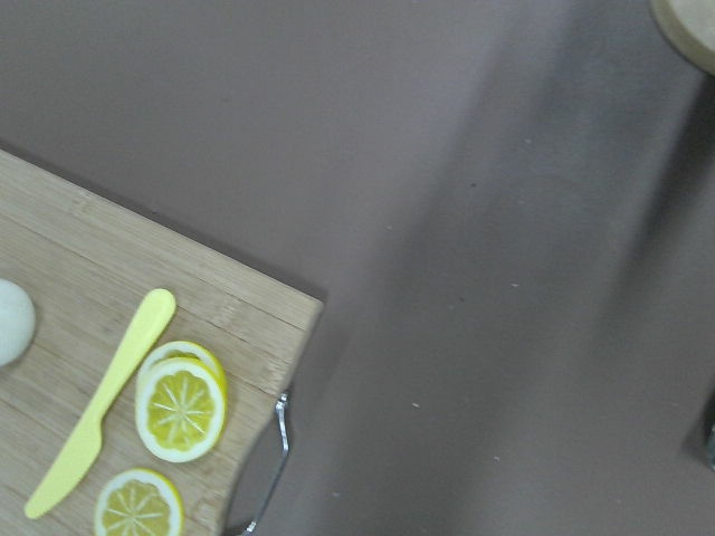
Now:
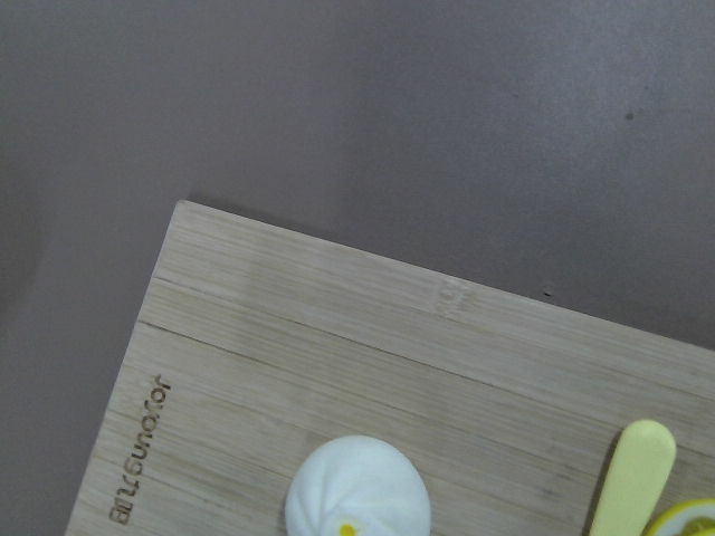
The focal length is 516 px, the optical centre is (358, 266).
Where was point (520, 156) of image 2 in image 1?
[154, 118]
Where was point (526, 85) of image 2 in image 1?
[169, 70]
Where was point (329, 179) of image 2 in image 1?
[38, 119]
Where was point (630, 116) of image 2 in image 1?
[225, 98]
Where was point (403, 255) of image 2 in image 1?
[72, 175]
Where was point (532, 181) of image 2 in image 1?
[158, 135]
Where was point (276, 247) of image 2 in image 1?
out of view
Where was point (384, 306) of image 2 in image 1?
[40, 203]
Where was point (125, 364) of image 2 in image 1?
out of view
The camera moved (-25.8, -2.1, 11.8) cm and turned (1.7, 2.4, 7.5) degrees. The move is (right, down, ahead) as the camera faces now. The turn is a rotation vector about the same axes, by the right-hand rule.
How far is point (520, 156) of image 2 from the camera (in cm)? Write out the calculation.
Match in image 1: (154, 118)
Lens distortion: small
With the camera's turn undone = (154, 118) rotated by (-1.7, -2.4, -7.5) degrees = (113, 161)
Parallax in x = 113 - 520 = -407 px
Pixels from centre = 113 - 358 = -245 px
Depth = (focal length * move right - pixels from centre * move ahead) / parallax = (516 * (-25.8) - (-245) * 11.8) / (-407) = (-13312.8 - (-2891)) / (-407) = -10421.8 / (-407) = 25.6 cm
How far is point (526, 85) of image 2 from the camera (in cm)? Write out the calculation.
Match in image 1: (169, 70)
Lens distortion: small
With the camera's turn undone = (169, 70) rotated by (-1.7, -2.4, -7.5) degrees = (123, 112)
Parallax in x = 123 - 526 = -403 px
Pixels from centre = 123 - 358 = -235 px
Depth = (focal length * move right - pixels from centre * move ahead) / parallax = (516 * (-25.8) - (-235) * 11.8) / (-403) = (-13312.8 - (-2773)) / (-403) = -10539.8 / (-403) = 26.2 cm
